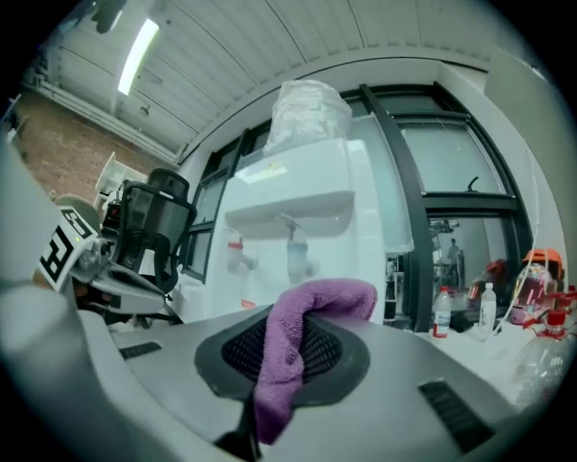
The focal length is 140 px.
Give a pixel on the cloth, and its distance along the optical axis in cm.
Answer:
(287, 327), 7.3 cm

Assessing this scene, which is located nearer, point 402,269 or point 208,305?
point 208,305

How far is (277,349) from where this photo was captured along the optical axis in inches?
2.73

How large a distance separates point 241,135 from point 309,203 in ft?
7.712

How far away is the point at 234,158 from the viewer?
1.533m

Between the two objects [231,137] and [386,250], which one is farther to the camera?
[231,137]

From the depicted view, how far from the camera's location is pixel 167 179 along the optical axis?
64.6cm

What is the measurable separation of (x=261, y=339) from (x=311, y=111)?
461mm

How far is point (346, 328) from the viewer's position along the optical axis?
0.062 m

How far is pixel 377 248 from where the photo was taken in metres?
0.126

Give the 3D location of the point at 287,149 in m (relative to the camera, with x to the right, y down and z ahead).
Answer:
(-0.003, -0.204, 0.289)

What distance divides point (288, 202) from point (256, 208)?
0.203 ft

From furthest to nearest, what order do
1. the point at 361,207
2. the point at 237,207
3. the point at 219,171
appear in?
the point at 219,171, the point at 237,207, the point at 361,207

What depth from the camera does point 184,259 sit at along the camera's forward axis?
5.629 feet

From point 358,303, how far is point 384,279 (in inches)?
1.99

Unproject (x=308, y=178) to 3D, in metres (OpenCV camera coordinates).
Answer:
(0.028, -0.080, 0.179)

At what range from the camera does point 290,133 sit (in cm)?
28.6

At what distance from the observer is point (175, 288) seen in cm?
100.0
